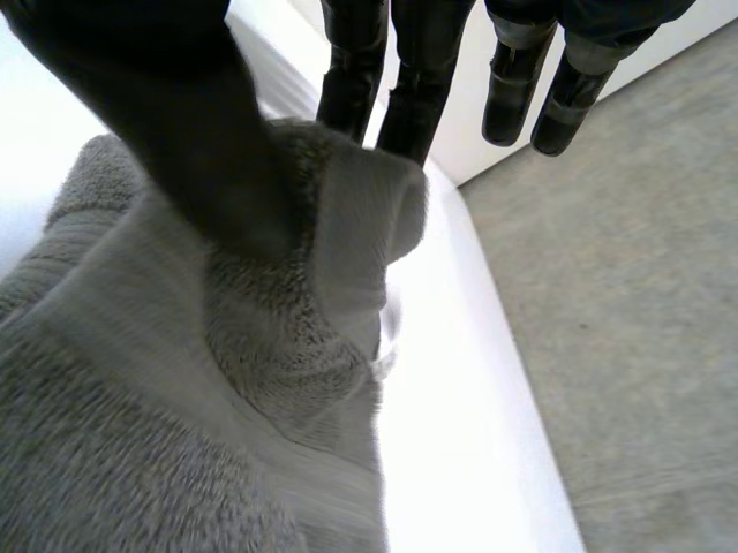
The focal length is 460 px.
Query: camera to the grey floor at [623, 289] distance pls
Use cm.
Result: The depth is 62.5 cm.
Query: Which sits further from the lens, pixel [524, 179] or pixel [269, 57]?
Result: Farther: pixel [524, 179]
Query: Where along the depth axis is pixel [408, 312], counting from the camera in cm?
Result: Depth: 41.9 cm.
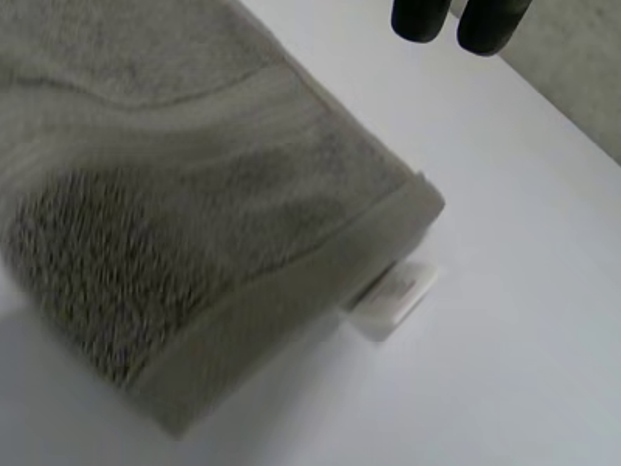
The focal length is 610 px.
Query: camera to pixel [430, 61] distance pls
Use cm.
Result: The depth is 50.5 cm.
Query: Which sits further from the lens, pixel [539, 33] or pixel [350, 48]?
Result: Farther: pixel [539, 33]
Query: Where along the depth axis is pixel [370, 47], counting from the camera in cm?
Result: Depth: 45.2 cm.
